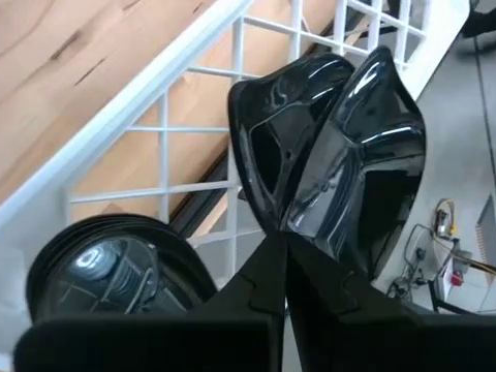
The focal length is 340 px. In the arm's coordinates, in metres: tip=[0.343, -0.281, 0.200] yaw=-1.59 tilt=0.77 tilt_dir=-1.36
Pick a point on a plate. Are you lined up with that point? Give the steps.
Plate: at (329, 155)
Going straight down, the gripper lands at: (82, 173)
Offset right in the image ≈ 0.030 m
Offset up in the image ≈ 0.027 m
Image right, in the arm's axes = (cos(yaw), sin(yaw)) = (cos(-1.59), sin(-1.59)) = (-0.019, -1.000)
Image up, in the arm's axes = (-sin(yaw), cos(yaw)) = (1.000, -0.019)
Move = offset right × image right + offset up × image up = 0.030 × (-0.019, -1.000) + 0.027 × (1.000, -0.019) = (0.026, -0.031) m
New position = tip + move = (0.343, -0.281) + (0.026, -0.031) = (0.369, -0.312) m
Length of the move = √(0.026² + (-0.031)²) = 0.040 m
Lined up (within 0.02 m)? 0.040 ≥ 0.02, so no
